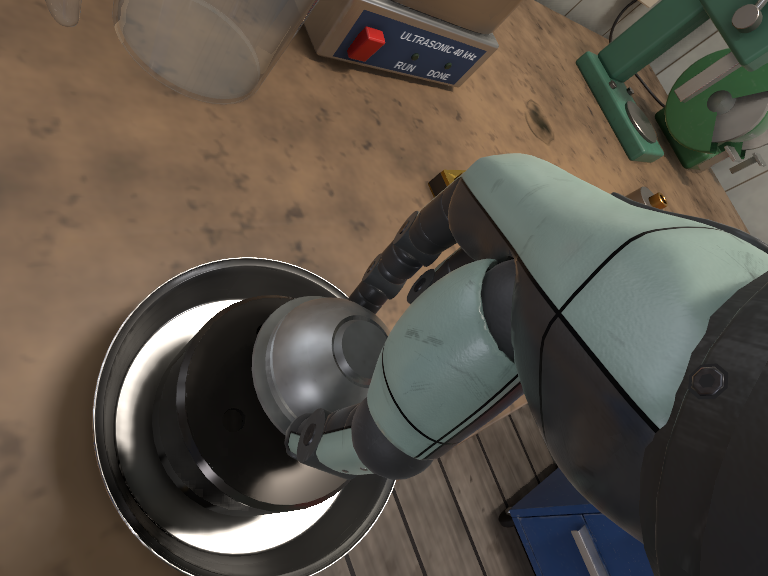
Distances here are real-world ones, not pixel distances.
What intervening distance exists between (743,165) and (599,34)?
1.533ft

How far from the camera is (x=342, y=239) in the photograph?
13.51 inches

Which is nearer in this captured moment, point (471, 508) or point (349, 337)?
point (349, 337)

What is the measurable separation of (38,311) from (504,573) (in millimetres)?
1553

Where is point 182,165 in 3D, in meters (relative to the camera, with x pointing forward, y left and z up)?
(0.289, 0.124, 0.076)

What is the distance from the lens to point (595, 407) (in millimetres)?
62

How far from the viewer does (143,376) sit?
217mm

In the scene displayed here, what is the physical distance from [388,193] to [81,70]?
223 millimetres

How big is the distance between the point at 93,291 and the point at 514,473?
5.311 feet

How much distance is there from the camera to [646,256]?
66mm

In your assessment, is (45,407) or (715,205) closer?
(45,407)

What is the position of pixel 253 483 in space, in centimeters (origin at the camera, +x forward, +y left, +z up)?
(18.3, 5.1, -7.6)

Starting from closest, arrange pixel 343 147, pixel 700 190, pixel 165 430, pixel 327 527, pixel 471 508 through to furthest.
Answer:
1. pixel 165 430
2. pixel 327 527
3. pixel 343 147
4. pixel 700 190
5. pixel 471 508

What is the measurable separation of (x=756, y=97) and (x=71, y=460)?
114.3 centimetres

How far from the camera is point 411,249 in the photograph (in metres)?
0.176

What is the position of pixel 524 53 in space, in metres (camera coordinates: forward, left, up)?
(0.731, -0.220, 0.366)

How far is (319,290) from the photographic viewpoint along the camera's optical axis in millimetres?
266

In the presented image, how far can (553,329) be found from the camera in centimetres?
7.0

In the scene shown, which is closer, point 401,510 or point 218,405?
point 218,405

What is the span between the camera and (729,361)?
4.8 cm

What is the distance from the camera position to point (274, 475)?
189 millimetres

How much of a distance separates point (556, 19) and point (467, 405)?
1039 millimetres

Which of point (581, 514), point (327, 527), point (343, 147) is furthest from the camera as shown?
point (581, 514)
